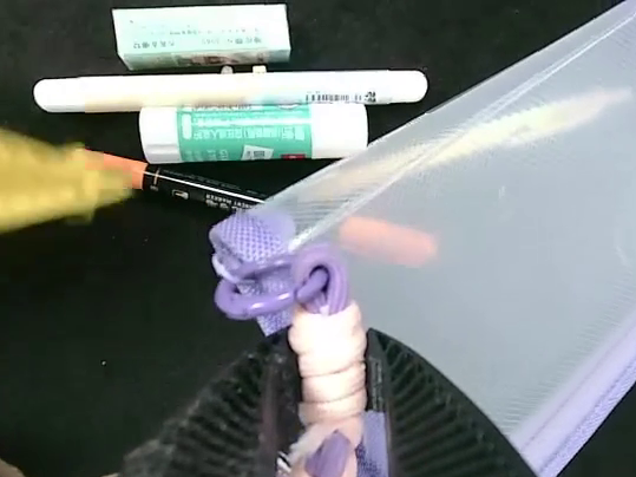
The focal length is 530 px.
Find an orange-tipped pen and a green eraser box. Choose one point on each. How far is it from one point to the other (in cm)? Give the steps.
Orange-tipped pen: at (191, 184), depth ≈ 20.3 cm
Green eraser box: at (201, 34), depth ≈ 19.5 cm
Difference in the image plane ≈ 5.3 cm
Depth difference = 20.3 − 19.5 = 0.8 cm
Total distance = √(difference in the image plane² + depth difference²) = √(5.3² + 0.8²) = 5.4 cm
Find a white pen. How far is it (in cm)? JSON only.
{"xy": [228, 90], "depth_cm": 20.1}
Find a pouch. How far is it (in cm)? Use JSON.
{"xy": [556, 201], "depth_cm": 21.2}
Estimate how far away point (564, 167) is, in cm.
21.2
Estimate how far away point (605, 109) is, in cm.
21.6
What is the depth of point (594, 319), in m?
0.225
